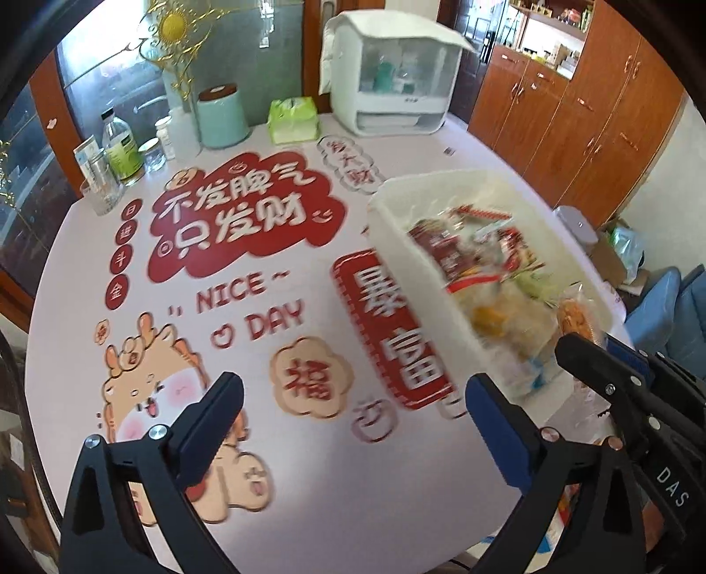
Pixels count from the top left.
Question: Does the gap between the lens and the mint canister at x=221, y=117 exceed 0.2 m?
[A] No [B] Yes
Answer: B

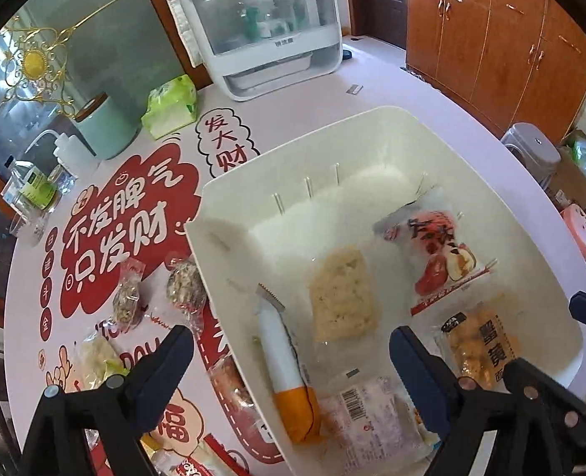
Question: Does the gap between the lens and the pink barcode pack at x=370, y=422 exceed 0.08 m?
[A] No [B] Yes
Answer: B

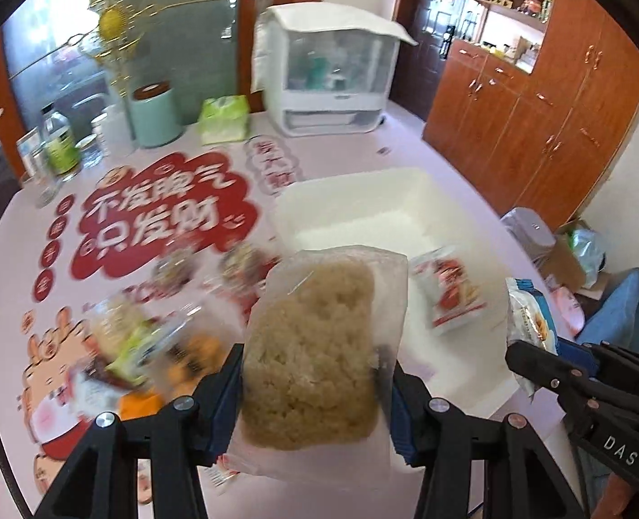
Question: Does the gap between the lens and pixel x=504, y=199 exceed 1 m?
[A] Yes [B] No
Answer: A

